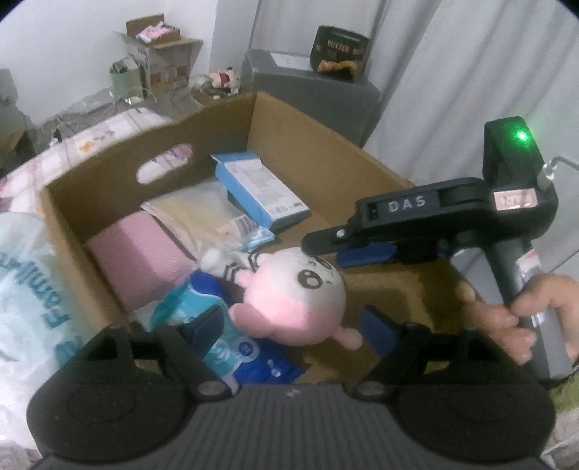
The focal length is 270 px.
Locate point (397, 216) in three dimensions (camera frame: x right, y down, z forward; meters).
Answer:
(0.058, -0.016, 0.144)

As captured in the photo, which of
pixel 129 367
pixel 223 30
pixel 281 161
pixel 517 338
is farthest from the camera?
pixel 223 30

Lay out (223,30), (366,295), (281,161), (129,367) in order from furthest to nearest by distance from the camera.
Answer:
(223,30) → (281,161) → (366,295) → (129,367)

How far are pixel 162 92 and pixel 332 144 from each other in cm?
159.8

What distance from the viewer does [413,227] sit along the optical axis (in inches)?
6.03

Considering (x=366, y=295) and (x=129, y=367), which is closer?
(x=129, y=367)

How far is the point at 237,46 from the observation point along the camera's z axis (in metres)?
1.27

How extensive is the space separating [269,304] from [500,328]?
16.8cm

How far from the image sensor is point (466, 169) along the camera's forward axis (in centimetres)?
102.8

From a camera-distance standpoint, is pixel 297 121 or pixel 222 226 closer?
pixel 222 226

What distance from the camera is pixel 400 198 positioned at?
143 millimetres

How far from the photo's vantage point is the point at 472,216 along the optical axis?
0.13 meters

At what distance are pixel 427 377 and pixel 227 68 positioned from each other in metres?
1.73

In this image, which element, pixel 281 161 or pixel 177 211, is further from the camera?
pixel 281 161

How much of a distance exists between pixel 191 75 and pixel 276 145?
1545 millimetres

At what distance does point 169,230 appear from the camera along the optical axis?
0.27 m

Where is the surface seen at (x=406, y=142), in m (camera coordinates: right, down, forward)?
(0.514, -0.468, 1.096)

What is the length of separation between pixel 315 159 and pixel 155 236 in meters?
0.21

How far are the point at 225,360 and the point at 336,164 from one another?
0.807 ft

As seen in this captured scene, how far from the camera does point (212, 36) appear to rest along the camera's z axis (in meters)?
1.11

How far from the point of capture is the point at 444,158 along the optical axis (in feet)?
3.51

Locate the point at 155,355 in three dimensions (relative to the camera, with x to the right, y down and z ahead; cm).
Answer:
(-5.1, 4.1, 8.4)

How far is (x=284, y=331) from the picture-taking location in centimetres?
19.0
